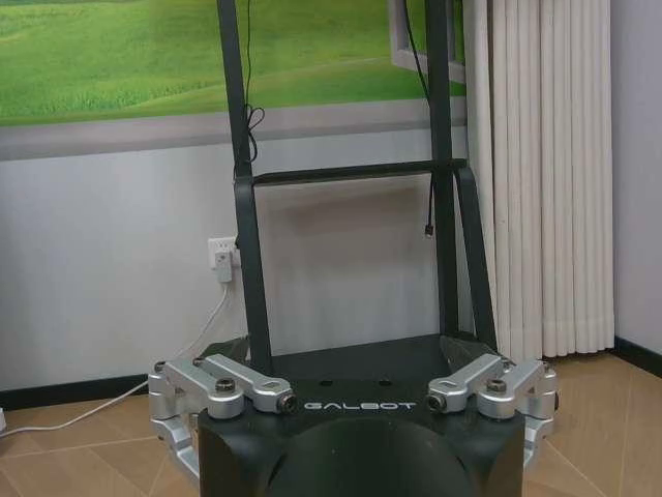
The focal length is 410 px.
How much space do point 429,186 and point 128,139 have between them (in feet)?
2.761

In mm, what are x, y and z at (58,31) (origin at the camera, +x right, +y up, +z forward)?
(-677, 557, 1010)

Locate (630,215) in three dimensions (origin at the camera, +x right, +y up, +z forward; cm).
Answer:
(80.8, 9.6, 106.4)

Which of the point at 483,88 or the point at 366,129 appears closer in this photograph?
the point at 483,88

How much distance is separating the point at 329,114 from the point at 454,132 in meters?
0.365

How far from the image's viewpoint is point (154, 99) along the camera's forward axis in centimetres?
105.9

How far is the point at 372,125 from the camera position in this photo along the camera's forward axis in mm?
1133

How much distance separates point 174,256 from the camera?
1124 millimetres

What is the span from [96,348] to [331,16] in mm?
1128

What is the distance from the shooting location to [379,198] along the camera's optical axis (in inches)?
45.76

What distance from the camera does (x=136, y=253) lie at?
3.647 feet

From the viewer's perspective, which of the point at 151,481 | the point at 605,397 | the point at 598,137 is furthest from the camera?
the point at 598,137

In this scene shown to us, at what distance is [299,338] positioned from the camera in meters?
1.193

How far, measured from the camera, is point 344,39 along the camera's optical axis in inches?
42.94

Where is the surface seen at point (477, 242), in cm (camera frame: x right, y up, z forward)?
(35.0, 2.2, 93.5)

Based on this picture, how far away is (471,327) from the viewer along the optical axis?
119.9 centimetres

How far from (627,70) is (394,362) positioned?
0.957m

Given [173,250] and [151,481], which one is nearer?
[151,481]

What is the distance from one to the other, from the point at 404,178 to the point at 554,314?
22.07 inches

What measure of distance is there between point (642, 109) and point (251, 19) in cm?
101.9

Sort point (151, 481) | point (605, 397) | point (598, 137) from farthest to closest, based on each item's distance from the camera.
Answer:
point (598, 137) > point (605, 397) > point (151, 481)

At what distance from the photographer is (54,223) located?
42.37 inches

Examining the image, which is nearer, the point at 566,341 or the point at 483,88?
the point at 483,88
